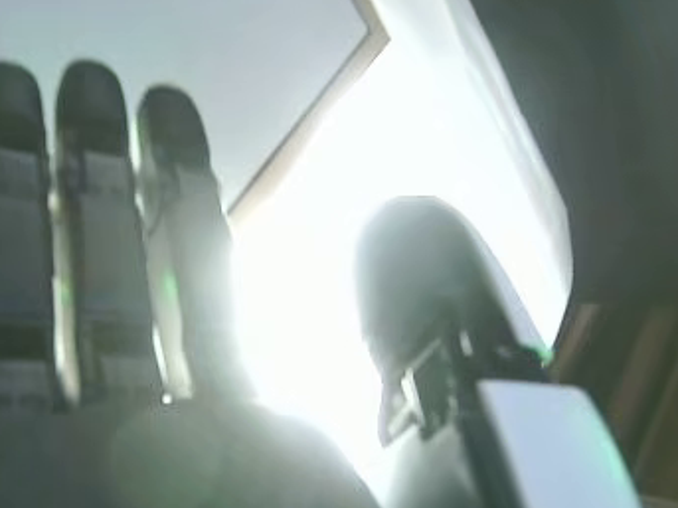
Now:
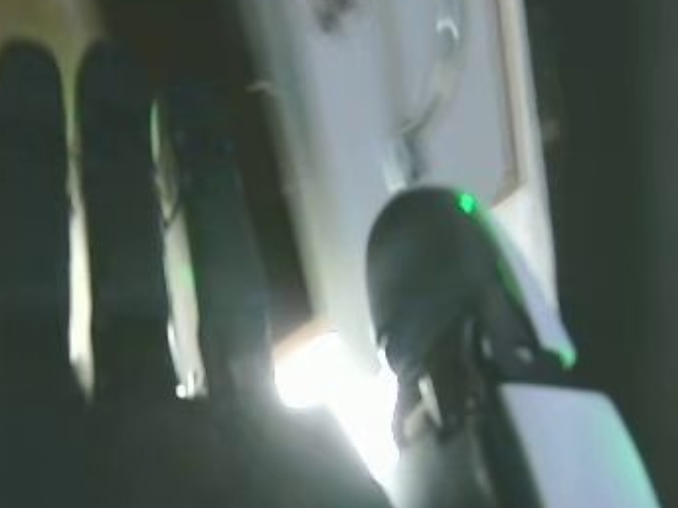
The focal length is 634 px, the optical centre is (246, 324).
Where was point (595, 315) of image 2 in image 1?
[582, 108]
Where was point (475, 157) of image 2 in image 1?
[313, 40]
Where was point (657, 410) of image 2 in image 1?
out of view
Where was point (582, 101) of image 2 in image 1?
out of view
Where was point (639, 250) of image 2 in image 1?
[604, 23]
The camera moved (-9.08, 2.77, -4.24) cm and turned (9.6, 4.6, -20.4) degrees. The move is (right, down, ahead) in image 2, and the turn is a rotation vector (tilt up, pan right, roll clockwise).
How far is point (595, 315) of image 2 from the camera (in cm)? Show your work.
In image 1: (582, 108)
Lens distortion: too large to triangulate
Depth ≈ 89.2 cm
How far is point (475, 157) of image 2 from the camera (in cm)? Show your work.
In image 1: (313, 40)
Lens distortion: small
Corrected for the turn = (313, 40) rotated by (-9.6, -4.6, 20.4) degrees = (331, 189)
Parallax in x = 331 - 475 = -144 px
Pixels from centre = 331 - 246 = 85 px
Depth = (focal length × move right - pixels from centre × move ahead) / parallax = (634 × (-9.08) - 85 × (-4.24)) / (-144) = (-5756.72 - (-360.4)) / (-144) = -5396.32 / (-144) = 37.5 cm
